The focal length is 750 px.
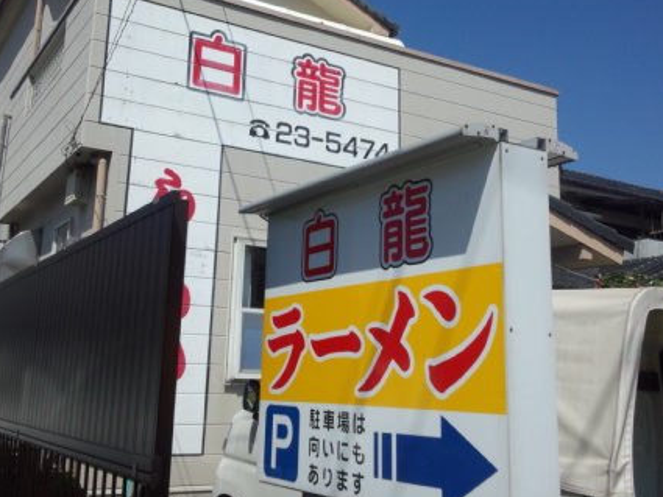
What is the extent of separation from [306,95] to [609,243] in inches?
189

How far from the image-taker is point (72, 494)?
13.4ft

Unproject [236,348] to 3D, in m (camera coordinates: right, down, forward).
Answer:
(-1.03, 1.07, 8.18)

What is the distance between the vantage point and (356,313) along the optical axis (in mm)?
2924

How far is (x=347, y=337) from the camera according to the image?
297 cm

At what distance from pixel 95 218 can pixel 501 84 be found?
6.13 meters

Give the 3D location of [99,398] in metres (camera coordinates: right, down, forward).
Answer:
(-1.16, 0.75, 3.81)

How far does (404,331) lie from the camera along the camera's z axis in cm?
267

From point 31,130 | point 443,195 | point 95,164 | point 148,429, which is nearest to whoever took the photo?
point 443,195

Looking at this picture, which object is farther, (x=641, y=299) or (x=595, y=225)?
(x=595, y=225)

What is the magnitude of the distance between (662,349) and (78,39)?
7016 mm

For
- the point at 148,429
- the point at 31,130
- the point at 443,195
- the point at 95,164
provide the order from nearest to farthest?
1. the point at 443,195
2. the point at 148,429
3. the point at 95,164
4. the point at 31,130

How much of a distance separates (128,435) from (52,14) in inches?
377

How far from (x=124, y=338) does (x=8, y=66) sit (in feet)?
39.6

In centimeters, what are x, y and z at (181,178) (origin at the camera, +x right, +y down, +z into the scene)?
(-166, -78, 831)

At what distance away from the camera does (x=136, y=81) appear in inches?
322

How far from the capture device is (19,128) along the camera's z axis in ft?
37.6

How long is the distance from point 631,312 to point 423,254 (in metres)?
1.40

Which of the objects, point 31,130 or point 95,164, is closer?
point 95,164

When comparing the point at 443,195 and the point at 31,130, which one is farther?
the point at 31,130

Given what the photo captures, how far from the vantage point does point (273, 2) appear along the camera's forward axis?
40.9ft

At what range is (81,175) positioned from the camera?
27.4ft

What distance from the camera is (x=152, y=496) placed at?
3.09 m
